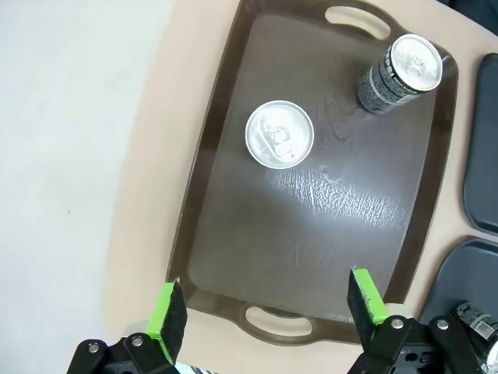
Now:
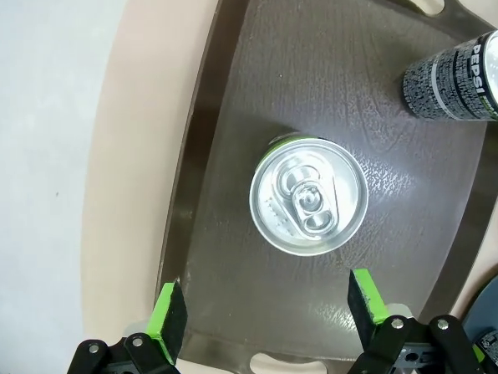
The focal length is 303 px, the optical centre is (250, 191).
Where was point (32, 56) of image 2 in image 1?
[87, 64]
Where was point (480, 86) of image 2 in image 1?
[391, 71]
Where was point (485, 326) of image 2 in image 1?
[457, 298]
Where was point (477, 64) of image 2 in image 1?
[388, 58]
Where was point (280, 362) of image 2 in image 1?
[271, 316]
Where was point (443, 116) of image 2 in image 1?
[382, 104]
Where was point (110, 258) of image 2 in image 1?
[137, 220]
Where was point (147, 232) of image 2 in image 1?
[169, 197]
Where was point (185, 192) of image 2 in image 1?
[202, 163]
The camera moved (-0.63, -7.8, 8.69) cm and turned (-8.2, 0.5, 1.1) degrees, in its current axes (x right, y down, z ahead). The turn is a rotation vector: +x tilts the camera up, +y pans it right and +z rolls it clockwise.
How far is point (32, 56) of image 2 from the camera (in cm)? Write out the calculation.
In image 1: (87, 64)
Lens distortion: too large to triangulate
Depth by eye ≈ 22.9 cm
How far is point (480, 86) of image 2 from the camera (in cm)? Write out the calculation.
In image 1: (391, 71)
Lens distortion: too large to triangulate
Depth by eye ≈ 11.9 cm
